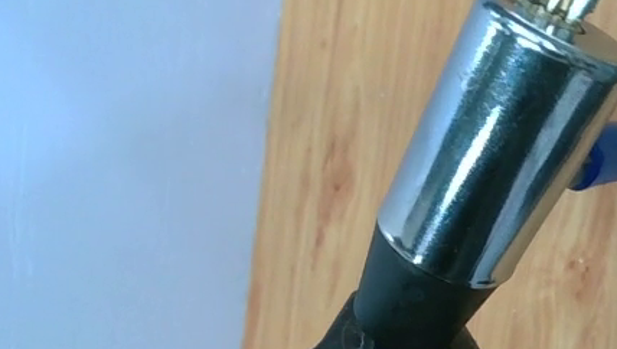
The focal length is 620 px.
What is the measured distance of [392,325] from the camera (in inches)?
4.09

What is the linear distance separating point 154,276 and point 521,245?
629 millimetres

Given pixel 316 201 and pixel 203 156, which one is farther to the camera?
pixel 203 156

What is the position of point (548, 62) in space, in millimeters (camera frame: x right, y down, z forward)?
(31, -15, 78)

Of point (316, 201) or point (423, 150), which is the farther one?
point (316, 201)

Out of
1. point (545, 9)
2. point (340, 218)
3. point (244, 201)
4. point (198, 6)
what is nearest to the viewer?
point (545, 9)

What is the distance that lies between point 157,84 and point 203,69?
0.050 m

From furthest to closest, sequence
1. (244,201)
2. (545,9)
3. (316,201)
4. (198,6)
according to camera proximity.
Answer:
1. (244,201)
2. (198,6)
3. (316,201)
4. (545,9)

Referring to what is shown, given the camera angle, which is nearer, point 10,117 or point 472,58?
point 472,58

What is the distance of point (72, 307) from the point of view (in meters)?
0.647

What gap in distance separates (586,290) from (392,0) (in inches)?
11.95

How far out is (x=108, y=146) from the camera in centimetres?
64.6

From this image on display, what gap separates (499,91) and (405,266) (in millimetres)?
32

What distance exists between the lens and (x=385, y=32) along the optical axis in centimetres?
54.8

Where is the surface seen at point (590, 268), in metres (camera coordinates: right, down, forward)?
(0.170, 0.056, 0.353)

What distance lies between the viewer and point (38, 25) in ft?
1.981

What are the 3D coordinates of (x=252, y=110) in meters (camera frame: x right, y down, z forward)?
(-0.058, -0.069, 0.717)

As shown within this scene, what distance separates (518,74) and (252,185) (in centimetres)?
65.5

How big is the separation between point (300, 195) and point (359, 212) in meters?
0.105

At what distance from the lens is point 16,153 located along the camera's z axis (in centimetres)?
60.7

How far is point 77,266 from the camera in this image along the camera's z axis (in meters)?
0.645

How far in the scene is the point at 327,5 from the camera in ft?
2.075

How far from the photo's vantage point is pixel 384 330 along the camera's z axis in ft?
0.347
